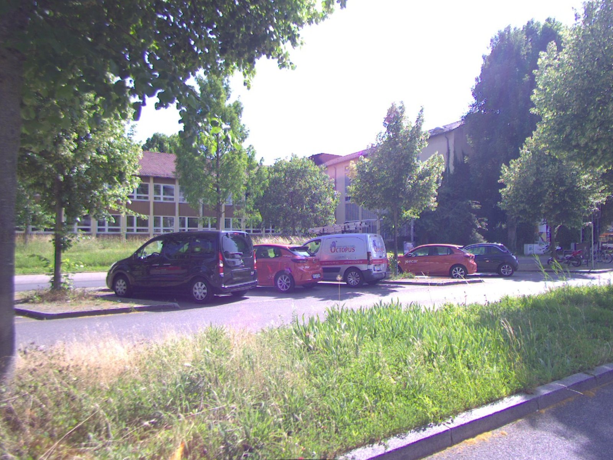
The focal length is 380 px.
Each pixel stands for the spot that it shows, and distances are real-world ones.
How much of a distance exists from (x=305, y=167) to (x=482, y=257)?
21687 mm

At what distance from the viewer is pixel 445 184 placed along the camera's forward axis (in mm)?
39237

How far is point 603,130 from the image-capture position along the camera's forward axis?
24.0 feet

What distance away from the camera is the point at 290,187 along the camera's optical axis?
3410 cm

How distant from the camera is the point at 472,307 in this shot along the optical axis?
21.4ft

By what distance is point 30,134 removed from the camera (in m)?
3.25

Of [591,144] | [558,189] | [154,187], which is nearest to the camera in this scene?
[591,144]

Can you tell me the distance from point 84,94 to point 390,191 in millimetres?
13320

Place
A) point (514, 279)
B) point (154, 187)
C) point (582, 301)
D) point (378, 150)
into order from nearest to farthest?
point (582, 301), point (514, 279), point (378, 150), point (154, 187)

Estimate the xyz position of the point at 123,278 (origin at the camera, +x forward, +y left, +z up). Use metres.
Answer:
(10.20, 4.94, -1.26)

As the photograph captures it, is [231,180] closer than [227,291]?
No

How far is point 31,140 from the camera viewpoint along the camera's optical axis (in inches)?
130

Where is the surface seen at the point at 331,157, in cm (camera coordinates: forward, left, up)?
(6336, -424, 1164)

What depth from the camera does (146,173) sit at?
43.0 meters

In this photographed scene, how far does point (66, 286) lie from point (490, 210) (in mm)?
42590

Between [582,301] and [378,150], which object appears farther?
[378,150]

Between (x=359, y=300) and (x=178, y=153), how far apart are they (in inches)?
887

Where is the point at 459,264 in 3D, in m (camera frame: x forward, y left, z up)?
(15.00, -6.13, -1.32)

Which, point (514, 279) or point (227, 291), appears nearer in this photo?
point (227, 291)

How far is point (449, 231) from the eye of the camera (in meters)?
36.0

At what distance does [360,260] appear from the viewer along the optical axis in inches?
480

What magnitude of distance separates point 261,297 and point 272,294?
1.35ft

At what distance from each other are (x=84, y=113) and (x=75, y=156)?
6678mm
